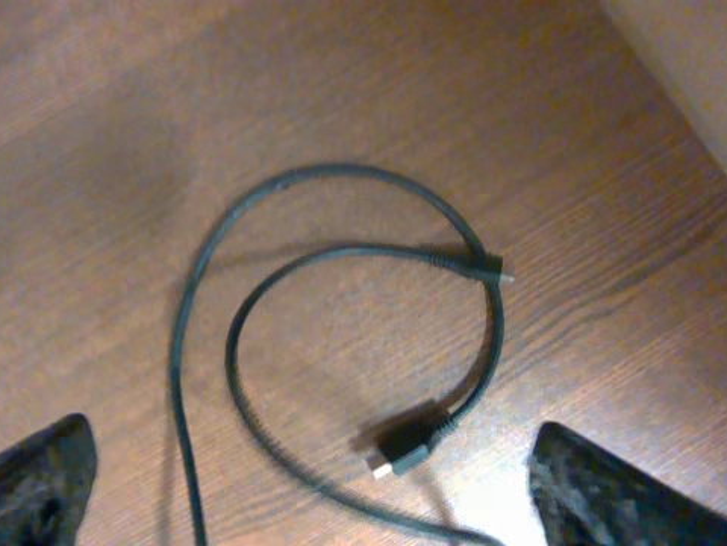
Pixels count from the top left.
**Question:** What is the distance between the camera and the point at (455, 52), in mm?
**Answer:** approx. 310 mm

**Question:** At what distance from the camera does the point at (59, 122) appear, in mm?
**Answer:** approx. 282 mm

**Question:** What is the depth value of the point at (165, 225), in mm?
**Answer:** approx. 280 mm

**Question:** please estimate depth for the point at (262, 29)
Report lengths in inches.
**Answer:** approx. 11.9 in

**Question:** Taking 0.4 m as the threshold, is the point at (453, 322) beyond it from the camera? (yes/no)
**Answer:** no

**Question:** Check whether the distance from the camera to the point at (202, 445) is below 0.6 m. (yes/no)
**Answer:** yes

